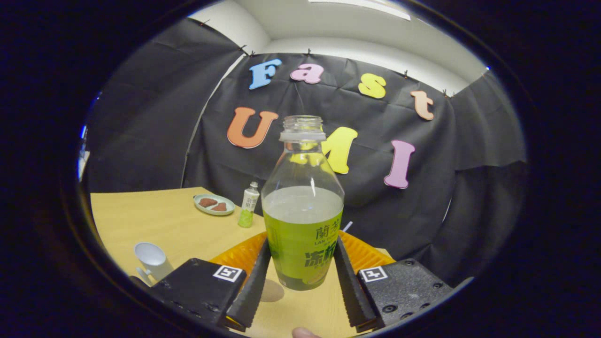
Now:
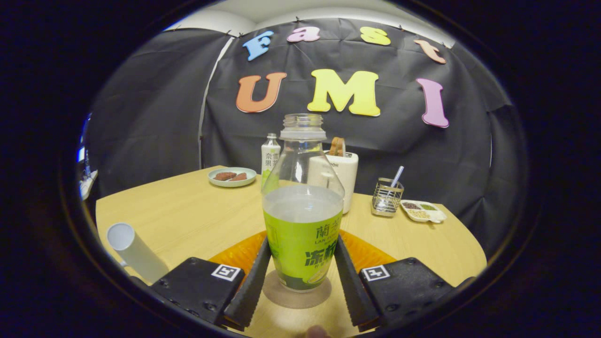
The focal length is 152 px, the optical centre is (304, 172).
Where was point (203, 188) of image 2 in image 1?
[186, 210]
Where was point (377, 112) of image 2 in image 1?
[346, 171]
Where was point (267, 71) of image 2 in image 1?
[262, 107]
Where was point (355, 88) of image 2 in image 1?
[333, 144]
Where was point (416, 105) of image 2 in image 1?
[382, 167]
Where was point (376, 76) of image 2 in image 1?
[356, 134]
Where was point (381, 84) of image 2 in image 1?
[357, 143]
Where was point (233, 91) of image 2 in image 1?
[227, 118]
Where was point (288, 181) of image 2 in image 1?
moved
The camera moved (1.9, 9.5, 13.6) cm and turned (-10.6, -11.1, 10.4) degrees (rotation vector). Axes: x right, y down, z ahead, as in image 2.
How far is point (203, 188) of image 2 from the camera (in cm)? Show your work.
Match in image 1: (186, 210)
Lens distortion: too large to triangulate
Depth ≈ 47.2 cm
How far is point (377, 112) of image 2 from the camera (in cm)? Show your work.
Match in image 1: (346, 171)
Lens distortion: too large to triangulate
Depth ≈ 52.2 cm
